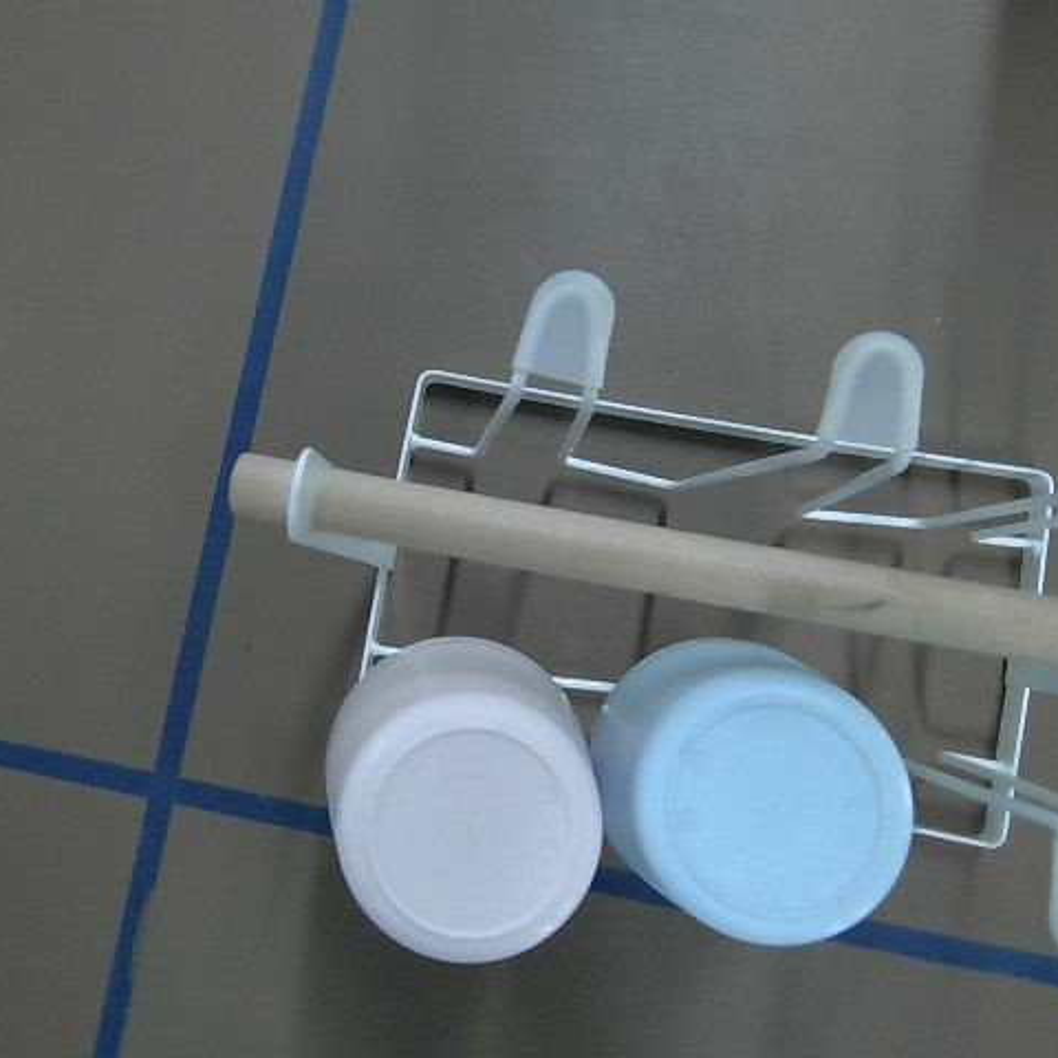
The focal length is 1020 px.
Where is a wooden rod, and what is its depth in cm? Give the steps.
Location: (1006, 622)
Edge pixels: (730, 606), (742, 543)
Apparent span = sqrt((742 - 730)**2 + (606 - 543)**2) = 64 px
True span ~ 1.3 cm
Distance = focal length * true span / apparent span = 1020 * 1.3 / 64 = 20.7 cm
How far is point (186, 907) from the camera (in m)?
0.374
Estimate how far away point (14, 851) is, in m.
0.381
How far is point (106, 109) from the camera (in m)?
0.408
